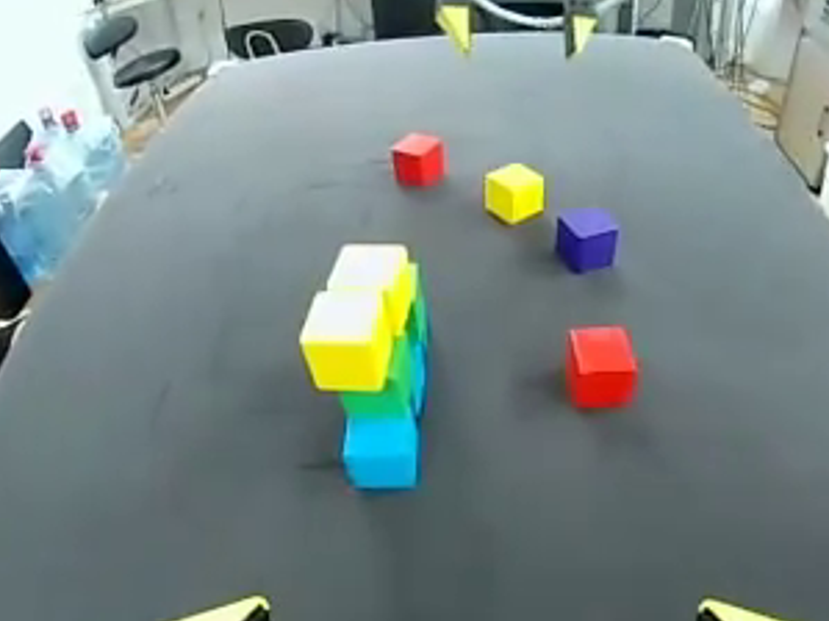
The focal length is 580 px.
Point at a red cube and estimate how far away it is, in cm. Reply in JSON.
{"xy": [600, 350], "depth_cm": 29.8}
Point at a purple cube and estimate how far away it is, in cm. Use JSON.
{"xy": [586, 231], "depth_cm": 35.9}
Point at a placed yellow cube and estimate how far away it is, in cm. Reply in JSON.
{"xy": [378, 267], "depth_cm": 25.1}
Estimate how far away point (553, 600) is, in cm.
24.9
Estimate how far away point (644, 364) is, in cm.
33.0
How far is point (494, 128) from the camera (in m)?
0.513
